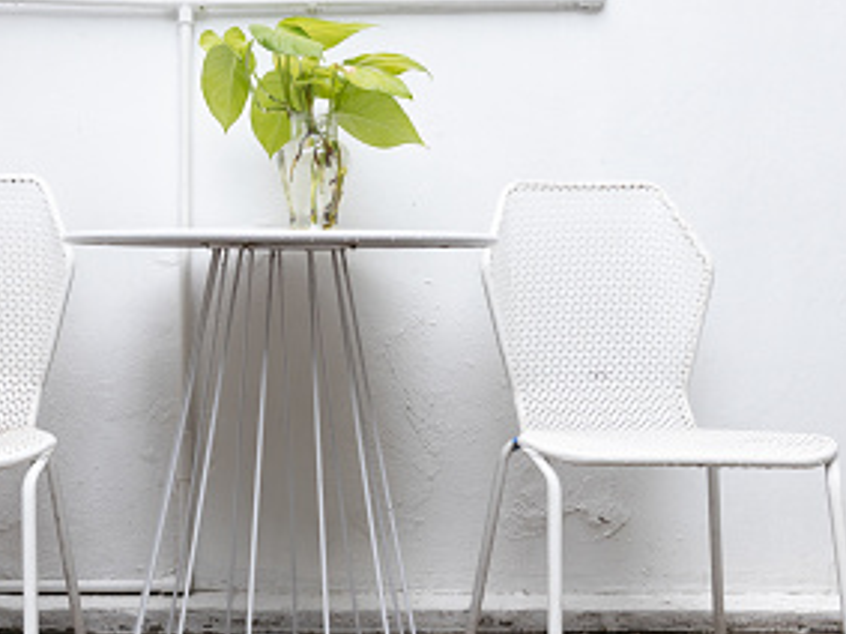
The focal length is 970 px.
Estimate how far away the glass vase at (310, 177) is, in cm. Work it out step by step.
Edge pixels: (305, 114), (316, 228)
Actual span: about 21.7 cm
Span in pixels = sqrt((316 - 305)^2 + (228 - 114)^2) = 115 px
Distance = focal length * actual span / span in pixels = 970 * 21.7 / 115 = 183.0 cm
